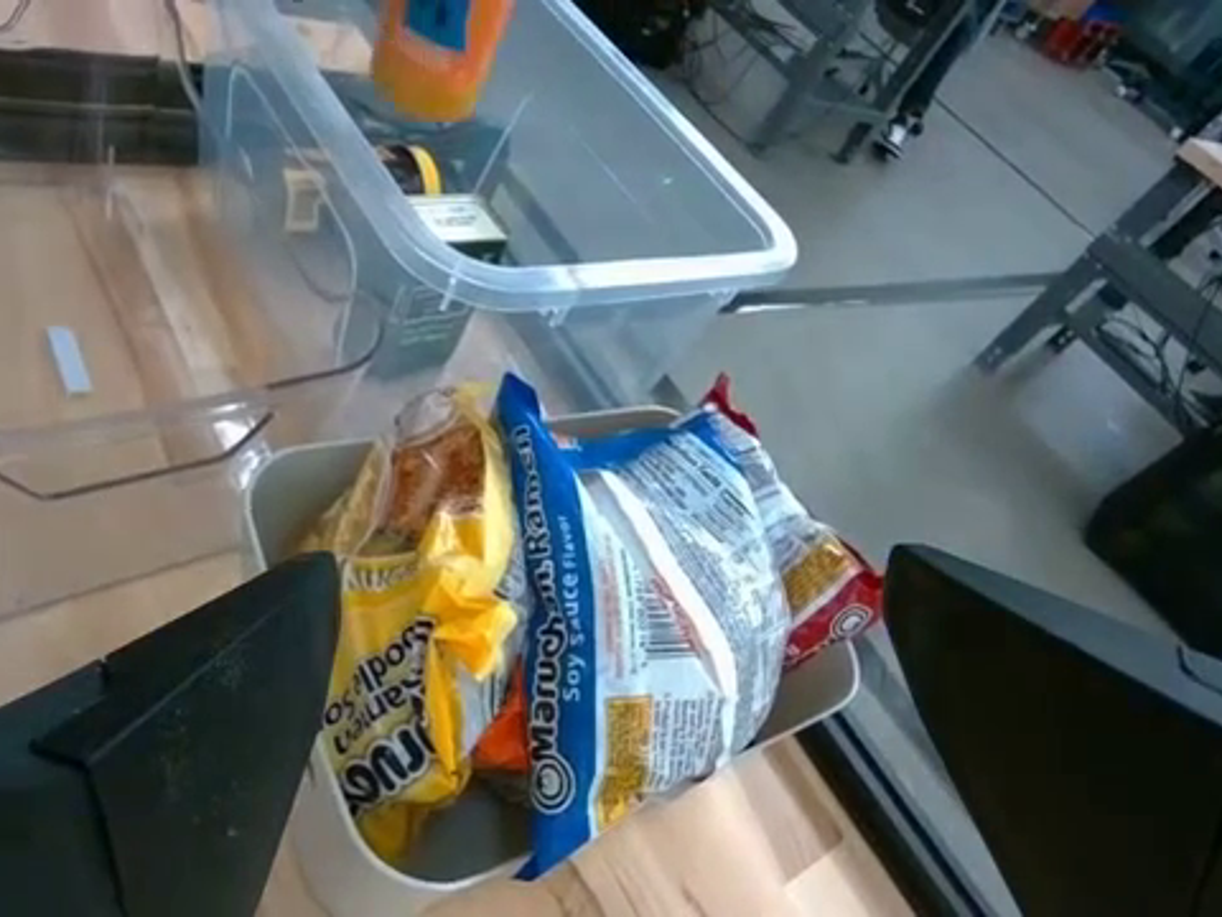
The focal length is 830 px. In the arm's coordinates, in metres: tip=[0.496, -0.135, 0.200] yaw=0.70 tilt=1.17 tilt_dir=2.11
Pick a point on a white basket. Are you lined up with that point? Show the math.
White basket: pixel (316, 497)
Where the gripper would land if lowered vertically: (418, 882)
Offset right in the image ≈ -0.044 m
Offset up in the image ≈ 0.113 m
Image right, in the arm's axes = (cos(yaw), sin(yaw)) = (cos(0.70), sin(0.70)) = (0.765, 0.644)
Image up, in the arm's axes = (-sin(yaw), cos(yaw)) = (-0.644, 0.765)
Move = offset right × image right + offset up × image up = -0.044 × (0.765, 0.644) + 0.113 × (-0.644, 0.765) = (-0.106, 0.058) m
New position = tip + move = (0.496, -0.135) + (-0.106, 0.058) = (0.390, -0.077) m
Distance to move = √((-0.106)² + 0.058²) = 0.121 m
Lined up (within 0.02 m)? 0.121 ≥ 0.02, so no
